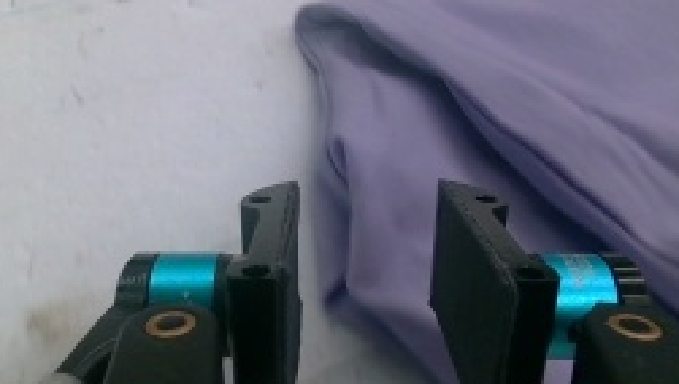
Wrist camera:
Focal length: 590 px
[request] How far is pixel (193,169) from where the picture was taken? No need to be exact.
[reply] Estimated at 0.14 m.
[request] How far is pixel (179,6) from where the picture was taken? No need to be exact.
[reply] Estimated at 0.17 m.
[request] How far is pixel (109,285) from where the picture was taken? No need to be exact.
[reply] Estimated at 0.12 m.
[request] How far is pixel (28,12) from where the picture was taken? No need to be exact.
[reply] Estimated at 0.16 m.
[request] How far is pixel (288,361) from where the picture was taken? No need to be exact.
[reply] Estimated at 0.08 m.
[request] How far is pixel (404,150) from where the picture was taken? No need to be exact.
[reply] Estimated at 0.13 m.
